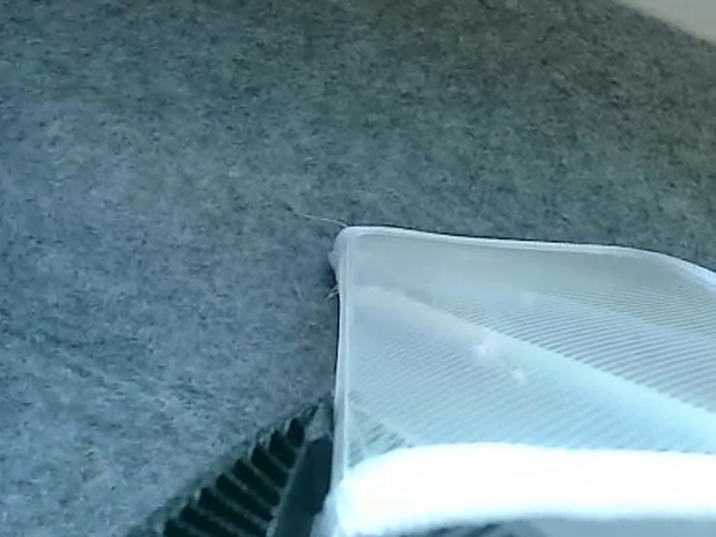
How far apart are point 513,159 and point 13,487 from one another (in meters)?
0.259

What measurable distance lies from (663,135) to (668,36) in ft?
0.267

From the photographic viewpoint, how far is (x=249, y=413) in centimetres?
26.6

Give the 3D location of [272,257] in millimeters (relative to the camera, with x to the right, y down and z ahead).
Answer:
(-36, -4, 305)

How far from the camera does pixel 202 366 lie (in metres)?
0.273

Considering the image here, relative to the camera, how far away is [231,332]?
283mm

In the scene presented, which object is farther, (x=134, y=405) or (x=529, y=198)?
(x=529, y=198)

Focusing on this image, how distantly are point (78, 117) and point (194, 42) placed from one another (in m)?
0.072

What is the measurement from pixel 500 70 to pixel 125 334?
9.48 inches

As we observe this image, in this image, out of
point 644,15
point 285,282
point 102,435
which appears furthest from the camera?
point 644,15

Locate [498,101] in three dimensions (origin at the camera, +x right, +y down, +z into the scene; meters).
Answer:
(0.072, -0.086, 0.382)

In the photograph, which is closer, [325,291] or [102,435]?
[102,435]

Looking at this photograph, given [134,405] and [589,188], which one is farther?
[589,188]

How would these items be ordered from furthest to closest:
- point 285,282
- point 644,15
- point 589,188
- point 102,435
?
point 644,15, point 589,188, point 285,282, point 102,435

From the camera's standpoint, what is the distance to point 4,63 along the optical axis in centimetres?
33.1

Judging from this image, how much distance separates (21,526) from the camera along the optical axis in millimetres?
231

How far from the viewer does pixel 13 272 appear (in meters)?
0.278

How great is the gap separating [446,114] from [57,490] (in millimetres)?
246

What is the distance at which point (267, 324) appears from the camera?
11.33 inches

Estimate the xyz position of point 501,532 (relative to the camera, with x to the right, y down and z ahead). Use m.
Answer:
(0.019, 0.036, 0.097)

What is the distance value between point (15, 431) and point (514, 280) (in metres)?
0.199

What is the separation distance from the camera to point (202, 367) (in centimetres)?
27.2

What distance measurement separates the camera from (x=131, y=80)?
1.116 ft
